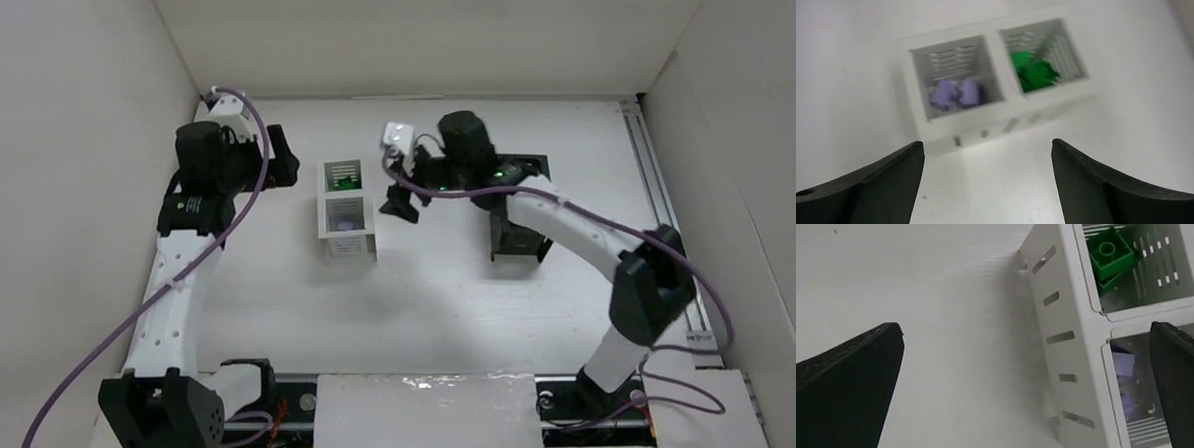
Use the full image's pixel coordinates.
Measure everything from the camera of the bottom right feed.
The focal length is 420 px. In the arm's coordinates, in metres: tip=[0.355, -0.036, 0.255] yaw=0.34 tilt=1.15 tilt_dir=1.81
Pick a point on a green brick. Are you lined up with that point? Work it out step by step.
Green brick: pixel (1111, 253)
Spot straight below the gripper: (978, 367)
Offset right in the picture ≈ 0.101 m
Offset up in the picture ≈ 0.087 m
Picture right, in the arm's axes = (cos(yaw), sin(yaw)) = (cos(0.34), sin(0.34)) = (0.943, 0.333)
Picture up, in the arm's axes = (-sin(yaw), cos(yaw)) = (-0.333, 0.943)
Move = offset right * picture right + offset up * picture up = 0.101 * (0.943, 0.333) + 0.087 * (-0.333, 0.943) = (0.066, 0.116) m
Target = tip + move = (0.355, -0.036) + (0.066, 0.116) = (0.421, 0.080) m
Distance to move = sqrt(0.066^2 + 0.116^2) = 0.133 m
Lined up (within 0.02 m)? 0.133 >= 0.02, so no
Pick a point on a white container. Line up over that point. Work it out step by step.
White container: pixel (1063, 333)
Spot straight below the gripper: (978, 367)
Offset right in the picture ≈ 0.057 m
Offset up in the picture ≈ 0.021 m
Picture right, in the arm's axes = (cos(yaw), sin(yaw)) = (cos(0.34), sin(0.34)) = (0.943, 0.333)
Picture up, in the arm's axes = (-sin(yaw), cos(yaw)) = (-0.333, 0.943)
Move = offset right * picture right + offset up * picture up = 0.057 * (0.943, 0.333) + 0.021 * (-0.333, 0.943) = (0.047, 0.039) m
Target = tip + move = (0.355, -0.036) + (0.047, 0.039) = (0.402, 0.003) m
Distance to move = sqrt(0.047^2 + 0.039^2) = 0.061 m
Already lined up (within 0.02 m)? 0.061 >= 0.02, so no
